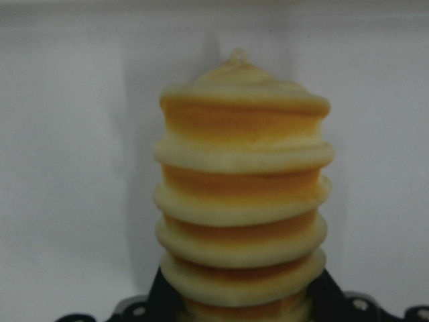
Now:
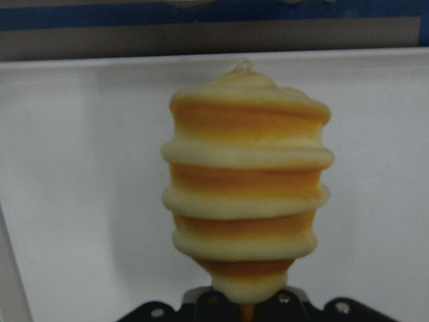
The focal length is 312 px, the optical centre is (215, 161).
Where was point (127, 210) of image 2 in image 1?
[113, 210]
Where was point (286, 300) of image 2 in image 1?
on the gripper
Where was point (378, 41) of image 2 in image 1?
out of view
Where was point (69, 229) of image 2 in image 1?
[39, 234]
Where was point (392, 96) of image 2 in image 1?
out of view
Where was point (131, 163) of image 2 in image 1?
[117, 147]
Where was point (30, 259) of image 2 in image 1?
out of view
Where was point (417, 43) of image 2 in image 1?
out of view
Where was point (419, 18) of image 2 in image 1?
out of view
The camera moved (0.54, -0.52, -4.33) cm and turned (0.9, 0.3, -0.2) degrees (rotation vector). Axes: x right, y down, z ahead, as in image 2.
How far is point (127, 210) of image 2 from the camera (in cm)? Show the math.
Match in image 1: (113, 210)
Lens distortion: small
Corrected for the turn = (113, 210) rotated by (-0.9, -0.3, 0.2) degrees = (111, 215)
Parallax in x = 111 - 127 = -16 px
Pixels from centre = 111 - 215 = -104 px
Depth = (focal length * move right - pixels from centre * move ahead) / parallax = (312 * 0.54 - (-104) * (-4.33)) / (-16) = (168.48 - 450.32) / (-16) = -281.84 / (-16) = 17.6 cm
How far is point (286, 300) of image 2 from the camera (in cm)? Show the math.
Match in image 1: it moves with the camera, so can't triangulate
Depth ≈ 11.2 cm
